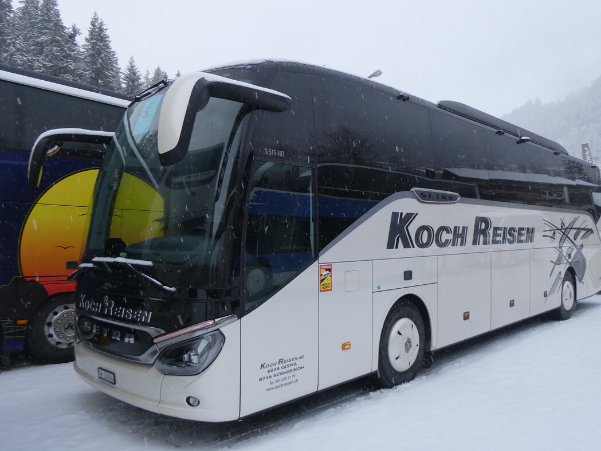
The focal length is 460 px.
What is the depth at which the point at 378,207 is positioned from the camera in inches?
211

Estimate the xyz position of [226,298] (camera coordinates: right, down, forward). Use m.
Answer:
(-0.61, 0.60, 3.80)

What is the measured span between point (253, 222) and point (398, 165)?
2.45 metres

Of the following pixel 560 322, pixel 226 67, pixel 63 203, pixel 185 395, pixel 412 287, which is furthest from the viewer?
pixel 560 322

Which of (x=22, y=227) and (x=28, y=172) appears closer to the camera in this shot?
(x=28, y=172)

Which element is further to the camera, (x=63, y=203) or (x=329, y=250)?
(x=63, y=203)

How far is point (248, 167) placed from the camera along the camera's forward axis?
4.04 m

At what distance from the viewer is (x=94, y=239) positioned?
15.3 feet

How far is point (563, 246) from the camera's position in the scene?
10091 millimetres

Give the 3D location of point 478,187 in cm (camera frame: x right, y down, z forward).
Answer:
(279, -60, 723)

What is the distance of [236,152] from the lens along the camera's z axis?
3.98 meters

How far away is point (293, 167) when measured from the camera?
14.6 ft

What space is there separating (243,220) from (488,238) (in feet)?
16.5

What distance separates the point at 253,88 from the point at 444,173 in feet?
11.8

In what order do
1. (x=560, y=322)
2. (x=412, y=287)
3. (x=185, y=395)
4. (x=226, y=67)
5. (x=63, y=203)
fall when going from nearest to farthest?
1. (x=185, y=395)
2. (x=226, y=67)
3. (x=412, y=287)
4. (x=63, y=203)
5. (x=560, y=322)

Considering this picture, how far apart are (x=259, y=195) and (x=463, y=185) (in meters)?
3.92

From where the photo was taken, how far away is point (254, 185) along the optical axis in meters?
4.07

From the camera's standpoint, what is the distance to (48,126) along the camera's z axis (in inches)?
271

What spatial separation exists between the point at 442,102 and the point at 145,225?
16.5 feet

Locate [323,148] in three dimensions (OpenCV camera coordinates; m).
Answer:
(0.24, -0.79, 4.79)

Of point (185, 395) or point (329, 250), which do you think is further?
point (329, 250)

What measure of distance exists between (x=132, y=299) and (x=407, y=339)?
11.0ft

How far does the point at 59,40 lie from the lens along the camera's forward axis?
132 feet
